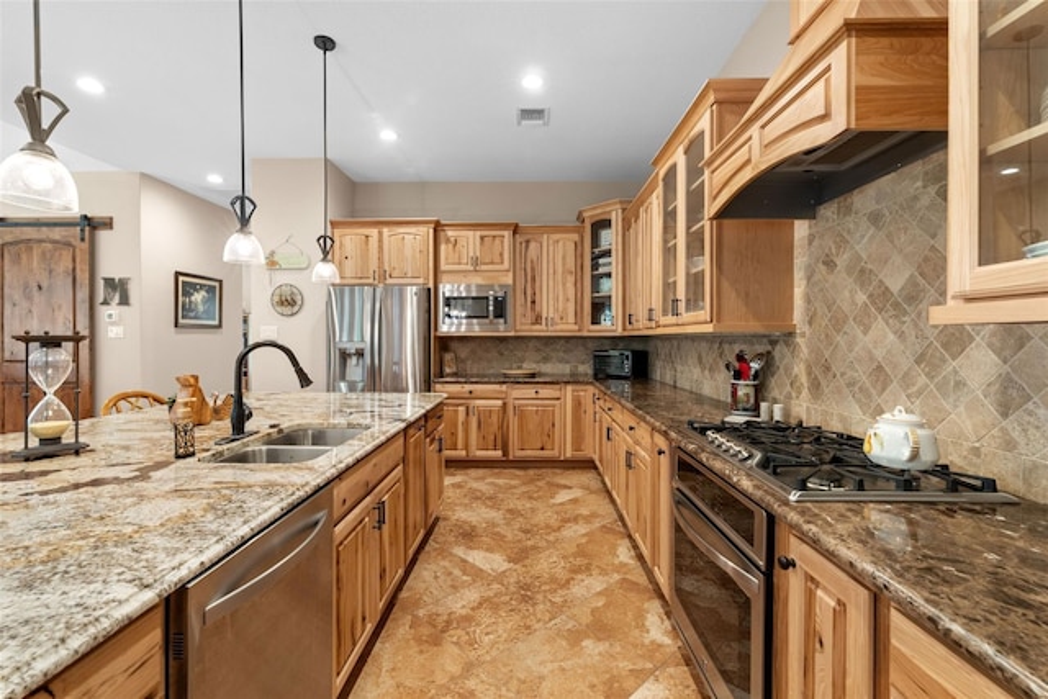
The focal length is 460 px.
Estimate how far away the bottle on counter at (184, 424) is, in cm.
150.4
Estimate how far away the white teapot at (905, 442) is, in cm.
123.1
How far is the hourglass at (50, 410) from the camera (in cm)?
143.8
